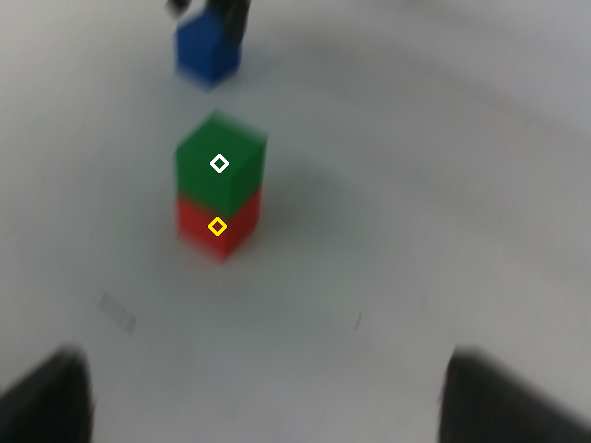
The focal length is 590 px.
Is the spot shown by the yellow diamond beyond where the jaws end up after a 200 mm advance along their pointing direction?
Yes

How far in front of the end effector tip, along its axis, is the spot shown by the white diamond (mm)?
310 mm

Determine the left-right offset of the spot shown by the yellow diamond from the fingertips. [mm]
Left 24 mm

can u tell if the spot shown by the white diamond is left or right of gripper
Left

